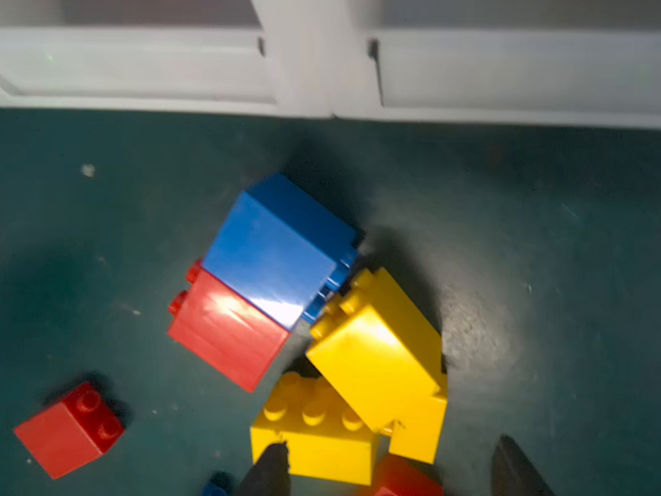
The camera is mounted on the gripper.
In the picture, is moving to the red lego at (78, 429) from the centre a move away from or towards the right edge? Away from.
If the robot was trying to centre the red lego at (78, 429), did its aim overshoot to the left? No.
